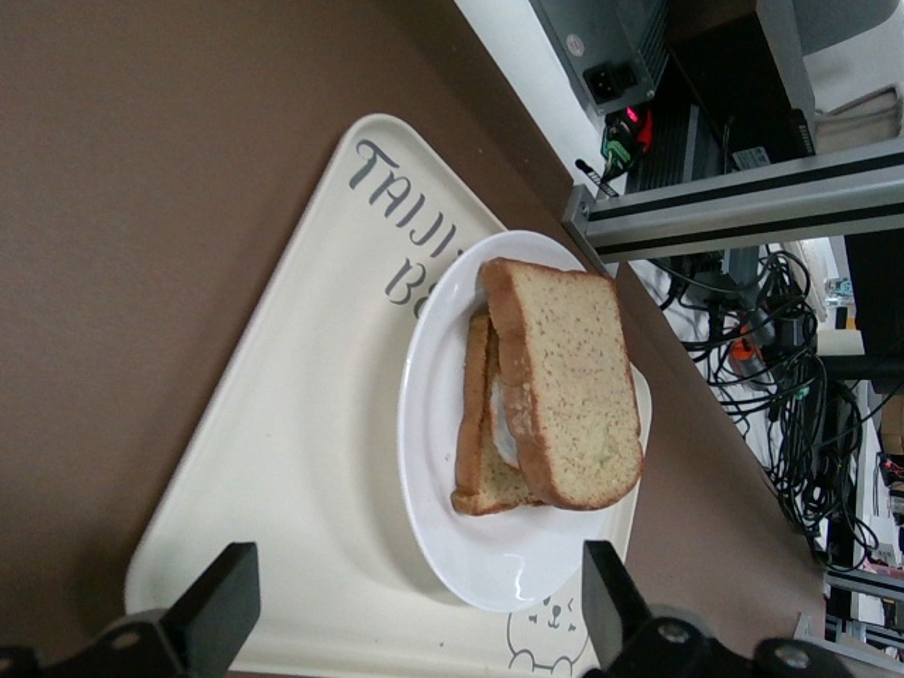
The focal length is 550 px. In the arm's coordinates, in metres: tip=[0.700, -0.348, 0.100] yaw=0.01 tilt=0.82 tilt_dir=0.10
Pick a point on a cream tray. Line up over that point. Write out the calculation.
Cream tray: pixel (281, 468)
Where the gripper would land: (257, 490)
Gap right in the image: about 0.012 m
Gap up in the image: about 0.007 m
Image right, in the arm's axes = (cos(yaw), sin(yaw)) = (cos(0.01), sin(0.01)) = (1.000, 0.010)
Image up, in the arm's axes = (-sin(yaw), cos(yaw)) = (-0.010, 1.000)
Move = gap right * image right + gap up * image up = 0.012 * (1.000, 0.010) + 0.007 * (-0.010, 1.000) = (0.012, 0.007) m
Target = tip + move = (0.700, -0.348) + (0.012, 0.007) = (0.712, -0.341) m
Length of the move = sqrt(0.012^2 + 0.007^2) = 0.014 m
Lined up already (within 0.02 m)? 0.014 < 0.02, so yes
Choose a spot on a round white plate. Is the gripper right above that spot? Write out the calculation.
Round white plate: pixel (468, 544)
Where the gripper would land: (257, 490)
Gap right in the image: about 0.135 m
Gap up in the image: about -0.064 m
Image right, in the arm's axes = (cos(yaw), sin(yaw)) = (cos(0.01), sin(0.01)) = (1.000, 0.010)
Image up, in the arm's axes = (-sin(yaw), cos(yaw)) = (-0.010, 1.000)
Move = gap right * image right + gap up * image up = 0.135 * (1.000, 0.010) + (-0.064) * (-0.010, 1.000) = (0.136, -0.063) m
Target = tip + move = (0.700, -0.348) + (0.136, -0.063) = (0.836, -0.411) m
Length of the move = sqrt(0.136^2 + (-0.063)^2) = 0.150 m
Lined up (within 0.02 m)? 0.150 >= 0.02, so no
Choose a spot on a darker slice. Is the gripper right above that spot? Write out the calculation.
Darker slice: pixel (476, 424)
Where the gripper would land: (257, 490)
Gap right in the image: about 0.131 m
Gap up in the image: about 0.012 m
Image right, in the arm's axes = (cos(yaw), sin(yaw)) = (cos(0.01), sin(0.01)) = (1.000, 0.010)
Image up, in the arm's axes = (-sin(yaw), cos(yaw)) = (-0.010, 1.000)
Move = gap right * image right + gap up * image up = 0.131 * (1.000, 0.010) + 0.012 * (-0.010, 1.000) = (0.131, 0.013) m
Target = tip + move = (0.700, -0.348) + (0.131, 0.013) = (0.831, -0.335) m
Length of the move = sqrt(0.131^2 + 0.013^2) = 0.132 m
Lined up (within 0.02 m)? 0.132 >= 0.02, so no
